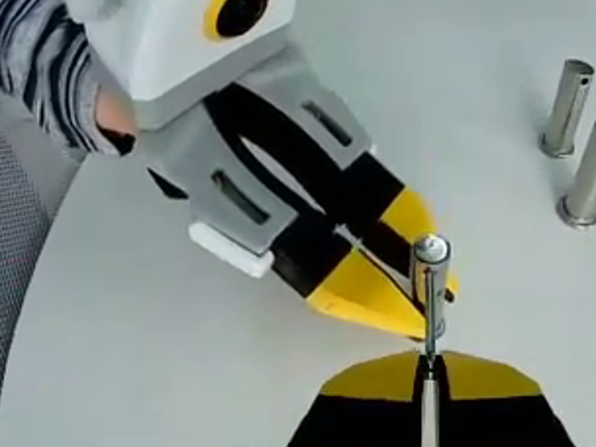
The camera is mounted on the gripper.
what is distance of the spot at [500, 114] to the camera I'd say 26.6 cm.
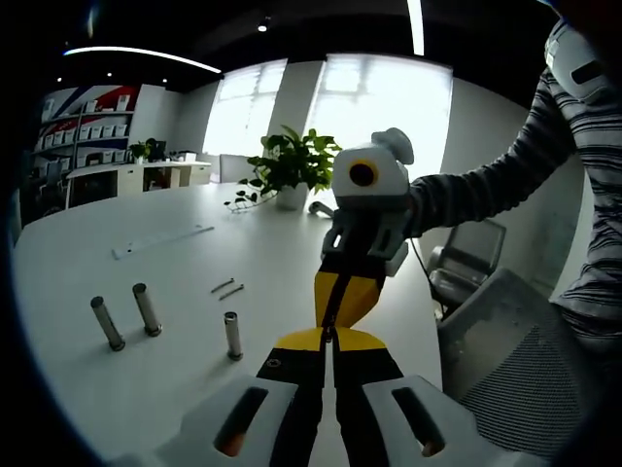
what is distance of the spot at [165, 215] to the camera I'd say 50.5 cm.
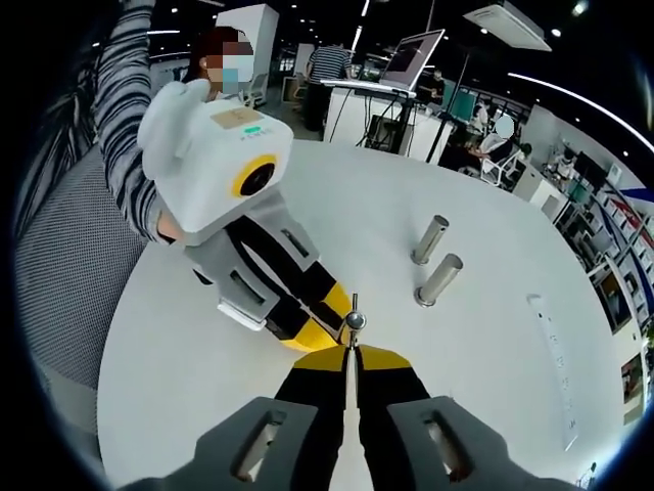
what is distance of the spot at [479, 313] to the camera I'd say 22.0 cm.
